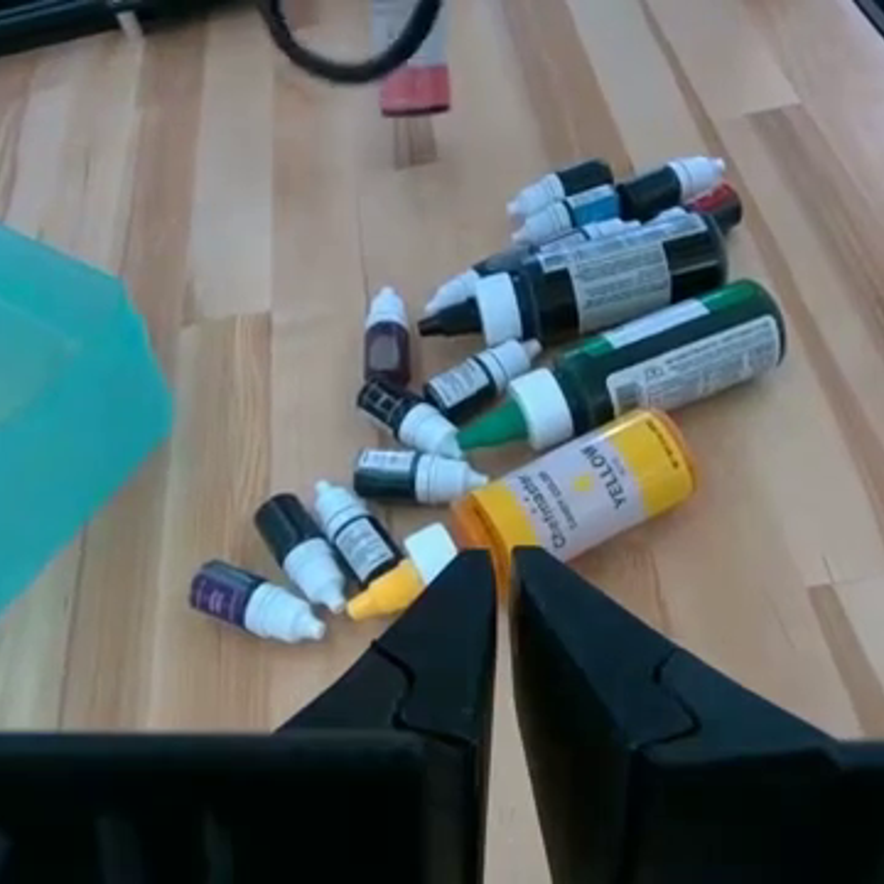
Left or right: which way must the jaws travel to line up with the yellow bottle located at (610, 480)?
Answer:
Right
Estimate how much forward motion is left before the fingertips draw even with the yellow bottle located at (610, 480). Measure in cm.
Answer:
About 13.7 centimetres
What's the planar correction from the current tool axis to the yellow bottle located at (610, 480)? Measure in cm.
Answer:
Right 4.5 centimetres, then down 4.0 centimetres
